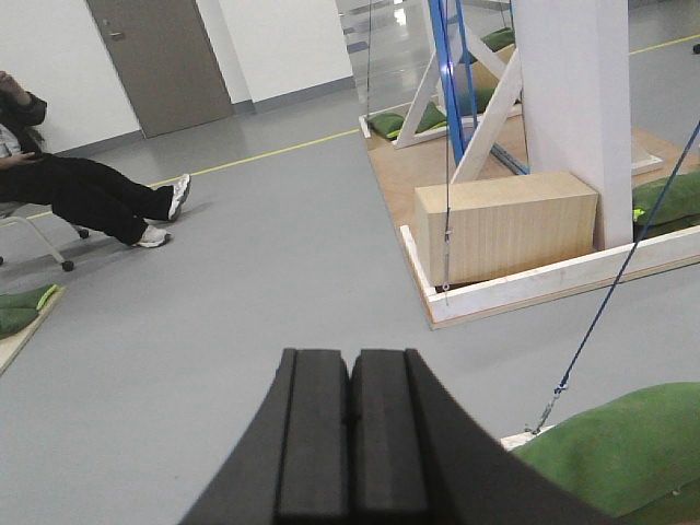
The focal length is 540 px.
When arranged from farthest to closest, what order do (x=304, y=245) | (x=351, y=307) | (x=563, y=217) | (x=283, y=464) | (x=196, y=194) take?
(x=196, y=194)
(x=304, y=245)
(x=351, y=307)
(x=563, y=217)
(x=283, y=464)

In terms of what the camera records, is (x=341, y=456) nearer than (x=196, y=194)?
Yes

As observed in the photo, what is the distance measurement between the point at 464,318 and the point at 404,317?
0.196 metres

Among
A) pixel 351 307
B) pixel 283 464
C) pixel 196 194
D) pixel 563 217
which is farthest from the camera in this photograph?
pixel 196 194

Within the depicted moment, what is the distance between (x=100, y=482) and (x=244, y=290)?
34.57 inches

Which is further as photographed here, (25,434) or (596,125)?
(25,434)

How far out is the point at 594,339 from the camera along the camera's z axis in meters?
1.400

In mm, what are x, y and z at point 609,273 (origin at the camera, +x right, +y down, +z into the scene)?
(742, 83, 1566)

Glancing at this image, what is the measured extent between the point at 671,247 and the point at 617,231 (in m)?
0.148

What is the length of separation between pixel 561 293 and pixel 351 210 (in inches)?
46.93

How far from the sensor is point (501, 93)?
1948 mm

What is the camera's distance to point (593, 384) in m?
1.279

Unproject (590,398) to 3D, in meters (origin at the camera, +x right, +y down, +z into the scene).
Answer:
(0.545, 0.353, 1.247)

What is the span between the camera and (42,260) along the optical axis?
3.029m

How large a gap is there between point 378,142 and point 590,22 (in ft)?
6.664

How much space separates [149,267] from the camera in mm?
2561

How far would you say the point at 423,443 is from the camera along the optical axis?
0.091m

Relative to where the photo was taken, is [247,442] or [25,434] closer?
[247,442]

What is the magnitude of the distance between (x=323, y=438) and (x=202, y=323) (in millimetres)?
1983

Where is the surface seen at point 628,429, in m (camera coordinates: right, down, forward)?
(0.470, 0.314, 0.927)

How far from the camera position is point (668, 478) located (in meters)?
0.869

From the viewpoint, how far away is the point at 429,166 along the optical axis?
2749 millimetres

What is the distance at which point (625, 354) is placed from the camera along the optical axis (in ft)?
4.382
